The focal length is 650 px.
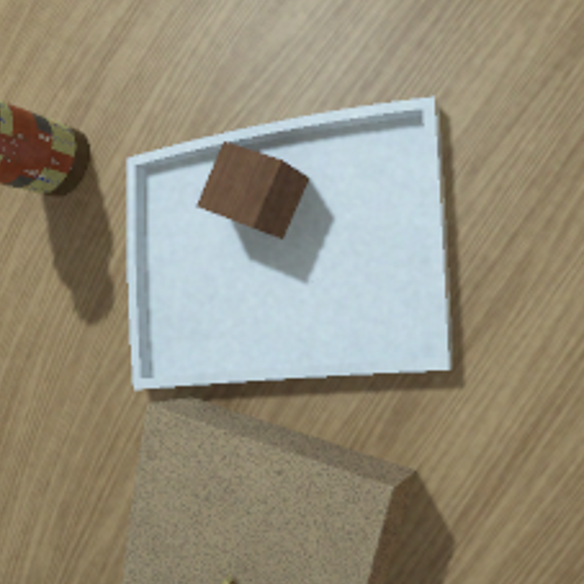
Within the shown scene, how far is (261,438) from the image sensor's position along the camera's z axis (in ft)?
0.995

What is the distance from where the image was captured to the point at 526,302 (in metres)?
0.296

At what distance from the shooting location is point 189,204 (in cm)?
37.2

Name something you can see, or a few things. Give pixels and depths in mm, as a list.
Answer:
- bolt (230, 582): 290 mm
- tray (310, 281): 338 mm
- cube (253, 189): 316 mm
- box (273, 549): 288 mm

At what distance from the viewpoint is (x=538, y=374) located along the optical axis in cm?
29.0

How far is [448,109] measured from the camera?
32.1 cm

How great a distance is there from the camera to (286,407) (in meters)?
0.340
